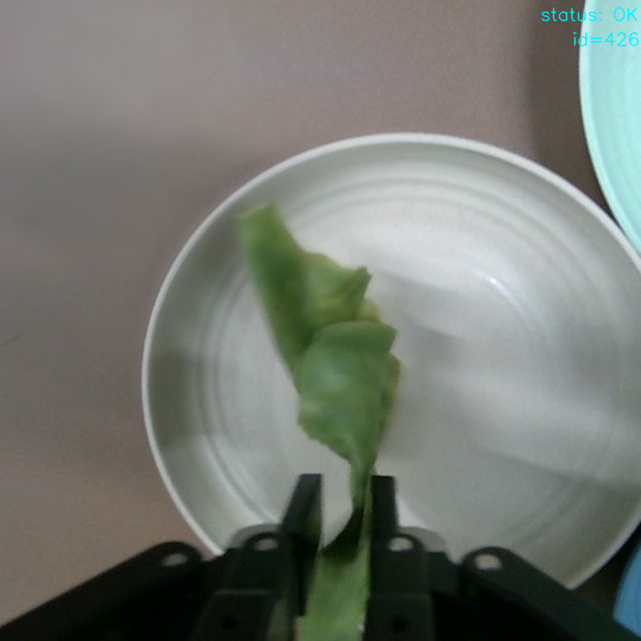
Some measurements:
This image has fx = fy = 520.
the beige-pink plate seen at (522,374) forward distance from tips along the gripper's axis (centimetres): 3.8
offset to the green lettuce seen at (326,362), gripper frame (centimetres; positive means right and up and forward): [-0.5, 5.2, -0.6]
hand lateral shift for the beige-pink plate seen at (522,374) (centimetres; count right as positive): 6.6
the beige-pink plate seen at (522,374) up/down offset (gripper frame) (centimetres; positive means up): 4.1
